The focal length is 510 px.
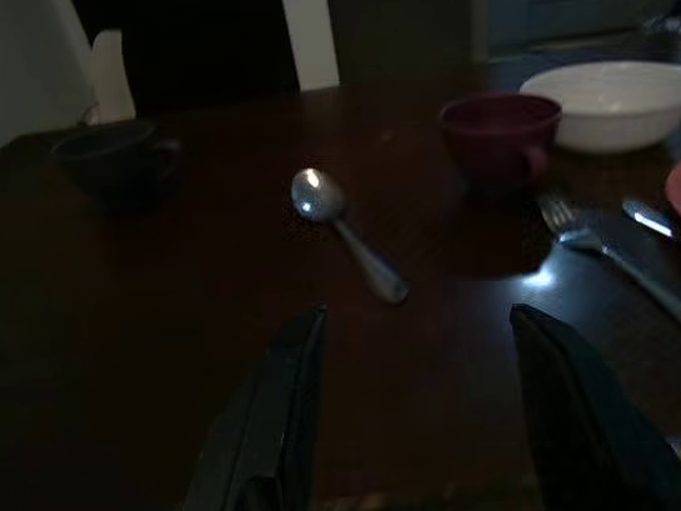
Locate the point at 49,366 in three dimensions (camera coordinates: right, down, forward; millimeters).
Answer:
(-182, 70, 323)

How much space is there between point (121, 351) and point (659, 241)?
34.8 cm

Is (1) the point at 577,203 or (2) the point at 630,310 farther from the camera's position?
(1) the point at 577,203

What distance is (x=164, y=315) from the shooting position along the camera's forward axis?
1.132ft

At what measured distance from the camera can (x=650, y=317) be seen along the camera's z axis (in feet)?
0.864

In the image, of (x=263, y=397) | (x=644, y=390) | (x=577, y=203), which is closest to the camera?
(x=263, y=397)

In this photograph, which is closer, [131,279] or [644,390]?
[644,390]

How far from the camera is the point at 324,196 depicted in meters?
0.413

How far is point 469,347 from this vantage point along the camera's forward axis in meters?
0.268

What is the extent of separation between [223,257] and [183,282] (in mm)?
37

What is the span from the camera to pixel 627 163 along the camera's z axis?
0.411 meters

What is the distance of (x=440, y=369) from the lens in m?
0.258

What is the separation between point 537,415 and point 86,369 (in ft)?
0.976

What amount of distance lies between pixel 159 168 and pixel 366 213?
223 millimetres

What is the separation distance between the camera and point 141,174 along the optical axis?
1.592ft

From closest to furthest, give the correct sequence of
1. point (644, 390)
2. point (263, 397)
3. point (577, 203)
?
point (263, 397) < point (644, 390) < point (577, 203)

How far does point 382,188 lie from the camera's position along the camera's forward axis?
454 millimetres

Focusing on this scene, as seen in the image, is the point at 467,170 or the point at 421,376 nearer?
the point at 421,376

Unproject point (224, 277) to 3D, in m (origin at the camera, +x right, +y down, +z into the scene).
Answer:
(-0.084, 0.016, 0.372)

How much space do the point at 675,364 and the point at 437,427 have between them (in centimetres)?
12.1

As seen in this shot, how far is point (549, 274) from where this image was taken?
0.310m

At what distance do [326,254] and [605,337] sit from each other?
19.4cm

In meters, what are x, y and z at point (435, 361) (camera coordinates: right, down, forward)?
(0.050, 0.056, 0.264)
